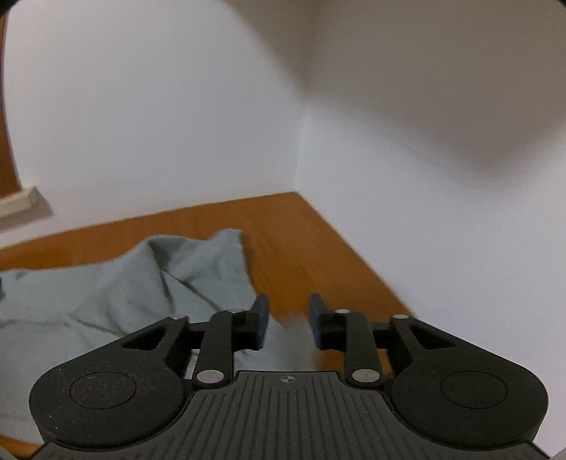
* **depth to the spot at (145, 427) (meters):** 0.036
* **nearer of the spot at (436, 387) and the spot at (393, 326):** spot at (436, 387)
* **nearer the camera, the spot at (401, 327) or the spot at (347, 428):** spot at (347, 428)
